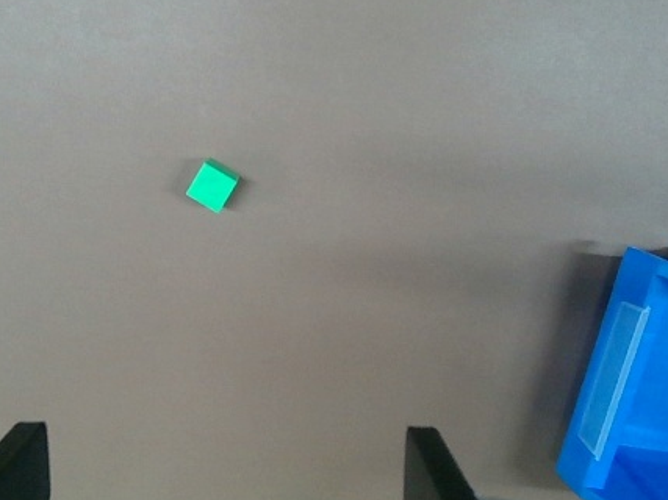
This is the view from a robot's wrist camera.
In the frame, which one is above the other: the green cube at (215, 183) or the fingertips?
In the frame, the green cube at (215, 183) is above the fingertips.
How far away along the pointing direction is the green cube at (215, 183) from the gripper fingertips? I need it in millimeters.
Estimated 402 mm.
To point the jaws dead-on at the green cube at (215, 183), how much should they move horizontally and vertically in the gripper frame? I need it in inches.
To line the gripper up with the green cube at (215, 183) in its own frame, it should move 1.5 in to the left and 3.0 in up.
